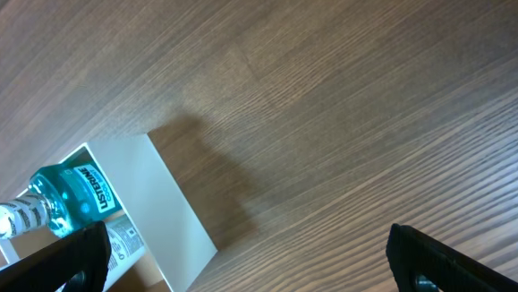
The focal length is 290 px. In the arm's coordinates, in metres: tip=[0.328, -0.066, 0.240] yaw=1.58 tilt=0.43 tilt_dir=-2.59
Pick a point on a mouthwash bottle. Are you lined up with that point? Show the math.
Mouthwash bottle: pixel (68, 201)
Where the gripper would land: (307, 147)
Offset right in the picture ≈ -0.212 m
Offset up in the picture ≈ -0.043 m
Picture right, in the arm's axes = (cos(yaw), sin(yaw)) = (cos(1.58), sin(1.58)) = (-0.009, 1.000)
Picture up, in the arm's axes = (-sin(yaw), cos(yaw)) = (-1.000, -0.009)
Move = offset right × picture right + offset up × picture up = -0.212 × (-0.009, 1.000) + (-0.043) × (-1.000, -0.009) = (0.045, -0.212) m
Goal = tip + move = (0.328, -0.066) + (0.045, -0.212) = (0.373, -0.278) m
Length of the move = √(0.045² + (-0.212)²) = 0.217 m
Lined up (within 0.02 m)? 0.217 ≥ 0.02, so no
